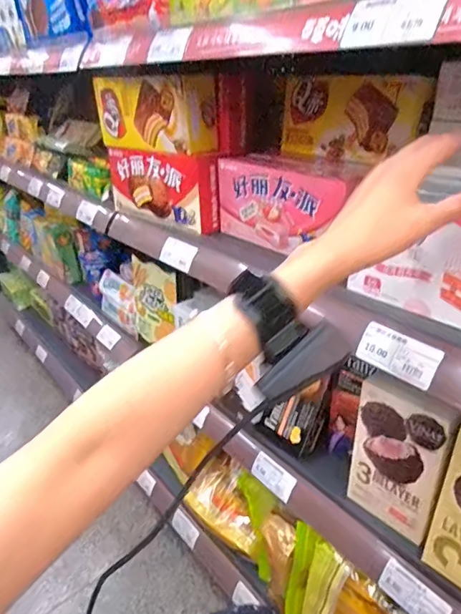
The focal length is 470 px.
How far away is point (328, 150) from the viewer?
0.664 metres

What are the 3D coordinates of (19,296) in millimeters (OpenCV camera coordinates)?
(-822, -40, 1823)

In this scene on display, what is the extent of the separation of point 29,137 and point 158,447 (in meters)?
1.130

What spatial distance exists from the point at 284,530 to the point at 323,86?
640mm

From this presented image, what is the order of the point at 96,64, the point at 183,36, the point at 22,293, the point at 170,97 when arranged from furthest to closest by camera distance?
the point at 22,293
the point at 96,64
the point at 170,97
the point at 183,36

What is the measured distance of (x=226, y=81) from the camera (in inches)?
25.93

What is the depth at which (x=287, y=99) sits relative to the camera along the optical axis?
2.290ft

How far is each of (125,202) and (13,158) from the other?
696mm

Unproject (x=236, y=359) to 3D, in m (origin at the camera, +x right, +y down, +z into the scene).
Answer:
(0.004, 0.036, 0.324)

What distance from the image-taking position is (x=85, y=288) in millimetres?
1245

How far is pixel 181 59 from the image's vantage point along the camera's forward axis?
52.8cm

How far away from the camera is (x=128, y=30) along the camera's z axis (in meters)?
0.639

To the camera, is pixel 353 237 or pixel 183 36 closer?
pixel 353 237

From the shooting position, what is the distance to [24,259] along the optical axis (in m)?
1.620

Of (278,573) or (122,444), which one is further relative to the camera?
(278,573)

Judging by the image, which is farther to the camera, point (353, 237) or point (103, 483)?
point (353, 237)

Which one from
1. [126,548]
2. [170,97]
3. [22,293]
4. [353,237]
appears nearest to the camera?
[353,237]

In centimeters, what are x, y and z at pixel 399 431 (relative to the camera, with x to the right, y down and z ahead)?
(19.0, 14.0, 52.6)

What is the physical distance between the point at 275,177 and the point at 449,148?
28.0 cm

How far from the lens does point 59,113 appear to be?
1212mm

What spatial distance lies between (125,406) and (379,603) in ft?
1.555

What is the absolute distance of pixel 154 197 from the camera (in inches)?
29.86

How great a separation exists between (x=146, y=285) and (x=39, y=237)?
63.0 centimetres
